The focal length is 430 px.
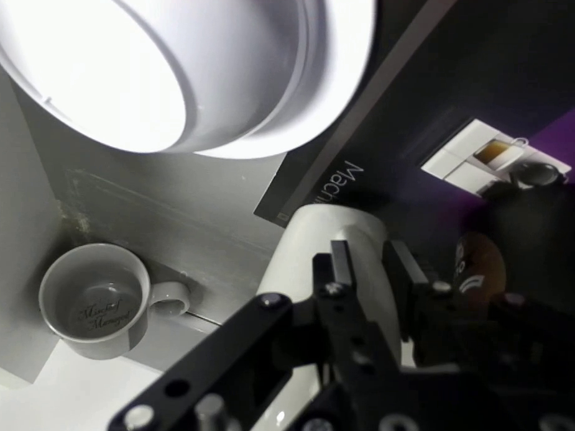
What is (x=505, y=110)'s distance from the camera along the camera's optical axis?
0.503ft

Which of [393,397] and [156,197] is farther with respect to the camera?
[156,197]

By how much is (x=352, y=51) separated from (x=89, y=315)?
403 mm

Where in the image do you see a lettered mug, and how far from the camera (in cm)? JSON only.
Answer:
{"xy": [97, 297], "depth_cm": 44.6}

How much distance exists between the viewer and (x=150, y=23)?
0.369 feet

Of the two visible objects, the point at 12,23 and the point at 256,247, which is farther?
the point at 256,247

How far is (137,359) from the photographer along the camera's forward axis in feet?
1.550

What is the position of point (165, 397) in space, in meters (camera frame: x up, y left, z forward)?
(-0.037, 0.025, 0.087)

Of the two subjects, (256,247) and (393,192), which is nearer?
(393,192)

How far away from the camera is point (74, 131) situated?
25.5 cm

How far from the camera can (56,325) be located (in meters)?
0.349

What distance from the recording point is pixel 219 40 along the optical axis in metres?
0.122

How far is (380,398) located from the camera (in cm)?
7.7

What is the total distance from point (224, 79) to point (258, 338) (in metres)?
0.078

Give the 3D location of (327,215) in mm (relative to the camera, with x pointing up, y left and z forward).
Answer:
(0, -19, 202)

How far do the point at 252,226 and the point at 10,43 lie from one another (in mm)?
173

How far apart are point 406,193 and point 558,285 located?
0.077 metres

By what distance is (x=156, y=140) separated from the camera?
151mm

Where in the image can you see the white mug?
(298, 254)
